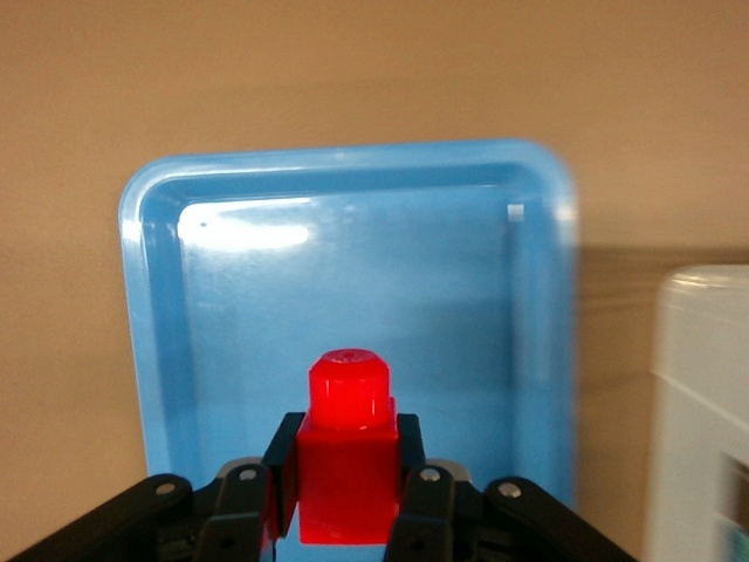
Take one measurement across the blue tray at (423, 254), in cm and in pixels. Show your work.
Physical size ≈ 26.3 cm
Edge pixels: (129, 319), (572, 321)
Size in pixels = √((572 - 129)² + (321 - 319)²) = 443 px
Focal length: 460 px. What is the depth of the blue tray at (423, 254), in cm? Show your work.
Depth = focal length · physical size / size in pixels = 460 · 26.3 / 443 = 27.3 cm
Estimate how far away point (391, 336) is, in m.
0.29
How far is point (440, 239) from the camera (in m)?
0.29
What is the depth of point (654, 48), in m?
0.28
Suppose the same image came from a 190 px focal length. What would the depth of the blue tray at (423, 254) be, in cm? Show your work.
Depth = focal length · physical size / size in pixels = 190 · 26.3 / 443 = 11.3 cm
